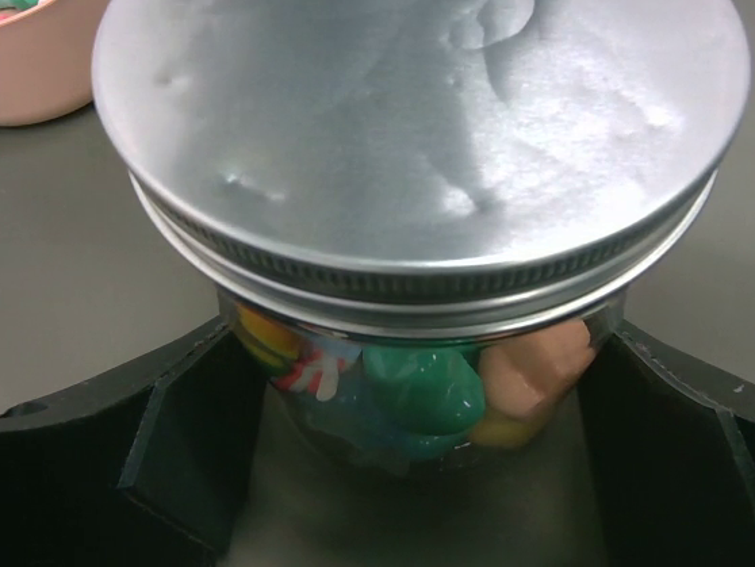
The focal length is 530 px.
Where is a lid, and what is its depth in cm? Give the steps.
Position in the image: (420, 127)
Opposite edges: (107, 128), (735, 128)
Apparent size = 735 − 107 = 628 px
Physical size ≈ 7.8 cm
Distance from the camera = focal length × physical size / apparent size = 530 × 7.8 / 628 = 6.6 cm
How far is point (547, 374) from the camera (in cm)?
9.0
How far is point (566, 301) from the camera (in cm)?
6.8
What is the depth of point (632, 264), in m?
0.068
